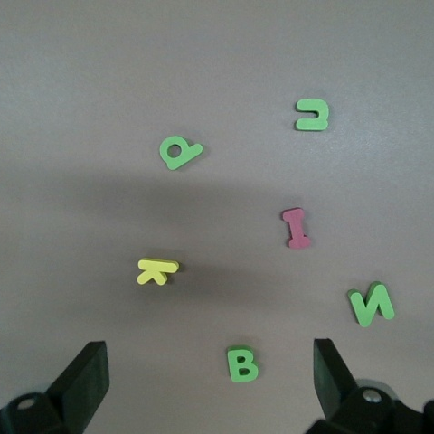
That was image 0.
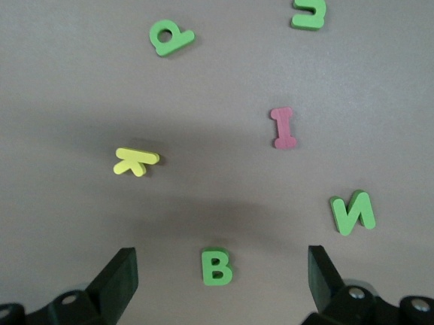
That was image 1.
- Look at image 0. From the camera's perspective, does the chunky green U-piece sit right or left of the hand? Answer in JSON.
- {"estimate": "right"}
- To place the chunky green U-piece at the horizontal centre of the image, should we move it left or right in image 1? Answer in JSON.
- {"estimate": "left"}
